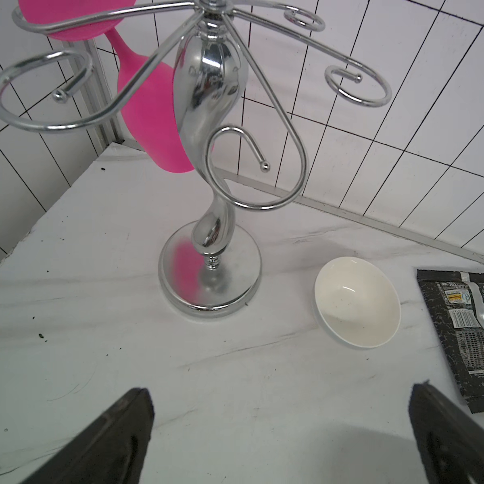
Estimate the straight-line distance from the gripper tips to the bowl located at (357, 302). I need it in cm.
Approx. 33 centimetres

For alignment with the chrome stand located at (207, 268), is a left correction of the hand required?
Yes

